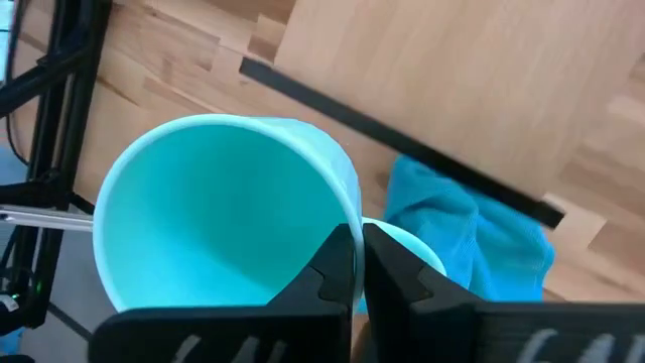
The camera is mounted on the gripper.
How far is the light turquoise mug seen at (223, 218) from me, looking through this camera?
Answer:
6 inches.
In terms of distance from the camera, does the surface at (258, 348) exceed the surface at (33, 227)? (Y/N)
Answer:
N.
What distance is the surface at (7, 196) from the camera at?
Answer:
18 inches.
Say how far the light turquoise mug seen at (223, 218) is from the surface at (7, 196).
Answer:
20 inches.
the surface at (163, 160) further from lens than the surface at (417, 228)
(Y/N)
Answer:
N.
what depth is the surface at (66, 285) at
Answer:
77 inches.
